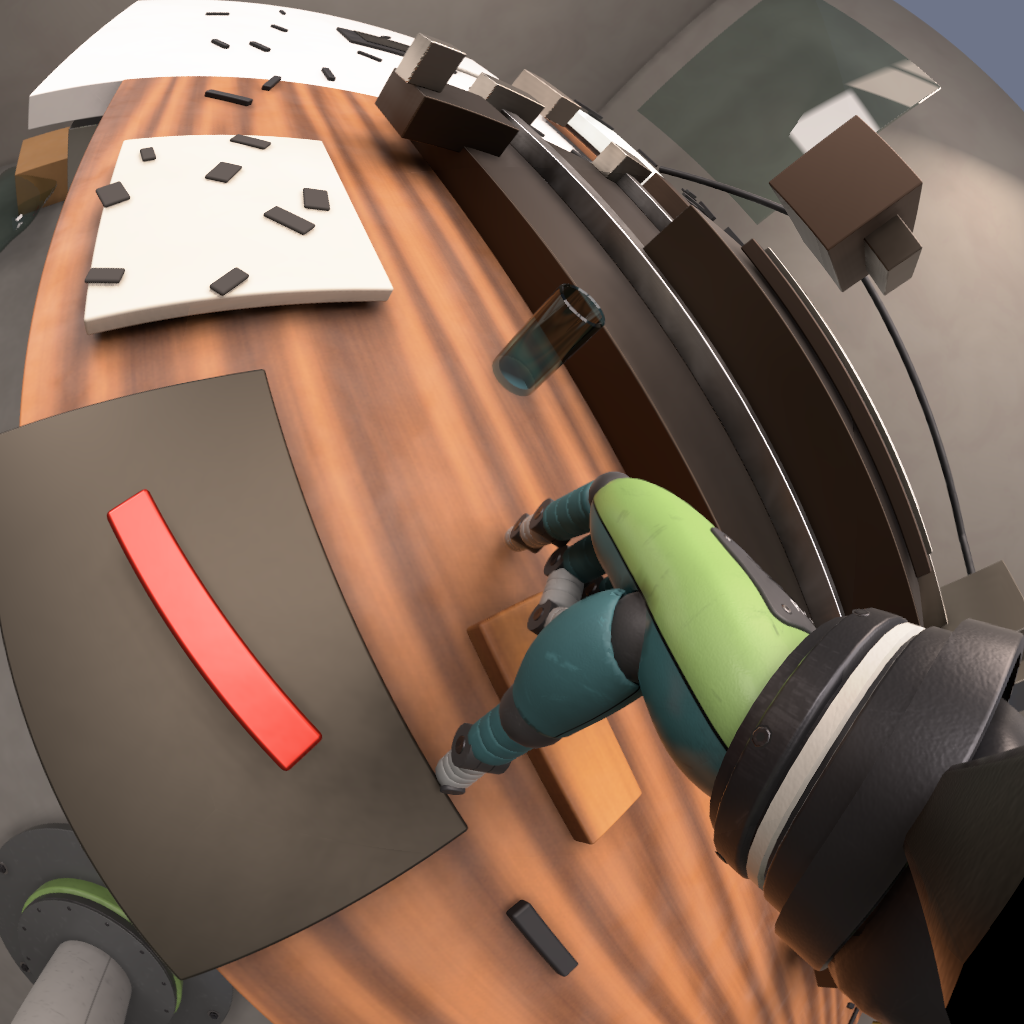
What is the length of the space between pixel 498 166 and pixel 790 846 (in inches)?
19.92

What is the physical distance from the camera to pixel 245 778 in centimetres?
11.0

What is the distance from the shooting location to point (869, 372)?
150.9cm

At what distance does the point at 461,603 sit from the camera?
20.6 centimetres

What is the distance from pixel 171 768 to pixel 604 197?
71.9 centimetres

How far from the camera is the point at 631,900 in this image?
7.11 inches

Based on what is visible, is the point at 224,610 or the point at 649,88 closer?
the point at 224,610

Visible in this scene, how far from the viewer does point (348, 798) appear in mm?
127

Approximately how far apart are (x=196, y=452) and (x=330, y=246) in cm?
16.2

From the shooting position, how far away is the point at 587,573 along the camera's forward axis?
0.569 feet

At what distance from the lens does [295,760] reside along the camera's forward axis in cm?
10.6

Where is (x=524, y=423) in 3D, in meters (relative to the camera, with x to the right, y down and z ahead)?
(0.008, -0.058, 0.282)

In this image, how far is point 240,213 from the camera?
19.1 centimetres

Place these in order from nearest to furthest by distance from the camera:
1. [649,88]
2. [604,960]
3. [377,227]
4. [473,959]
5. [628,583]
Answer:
[628,583], [473,959], [604,960], [377,227], [649,88]

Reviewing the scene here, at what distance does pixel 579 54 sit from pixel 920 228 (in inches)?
78.48

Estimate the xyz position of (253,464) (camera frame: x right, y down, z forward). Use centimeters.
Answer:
(-10.4, -1.9, 15.5)

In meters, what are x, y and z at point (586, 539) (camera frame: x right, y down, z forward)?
(0.030, 0.011, 0.173)

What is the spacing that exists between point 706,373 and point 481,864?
0.393 metres

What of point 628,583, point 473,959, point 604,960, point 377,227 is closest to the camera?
point 628,583

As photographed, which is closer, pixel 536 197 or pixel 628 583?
pixel 628 583

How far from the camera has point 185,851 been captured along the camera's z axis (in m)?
0.085

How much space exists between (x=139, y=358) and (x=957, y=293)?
2.516 m

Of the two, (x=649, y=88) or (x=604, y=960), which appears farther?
(x=649, y=88)
